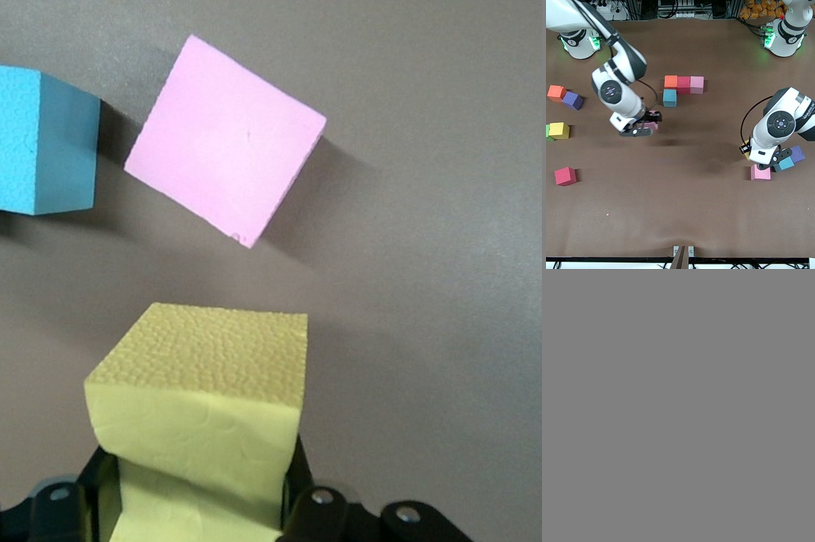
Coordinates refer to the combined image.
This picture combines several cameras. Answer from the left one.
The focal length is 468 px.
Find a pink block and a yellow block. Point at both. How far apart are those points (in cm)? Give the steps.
Pink block: pixel (226, 138), depth ~ 18.7 cm
Yellow block: pixel (204, 421), depth ~ 12.5 cm
Gap in the image plane ~ 9.7 cm
Depth gap = 18.7 - 12.5 = 6.2 cm
Total distance = sqrt(gap in the image plane**2 + depth gap**2) = sqrt(9.7**2 + 6.2**2) = 11.5 cm
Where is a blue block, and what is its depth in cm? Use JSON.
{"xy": [0, 138], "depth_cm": 19.7}
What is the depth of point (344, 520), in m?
0.11
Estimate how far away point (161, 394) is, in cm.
12.4
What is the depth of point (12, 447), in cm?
30.5
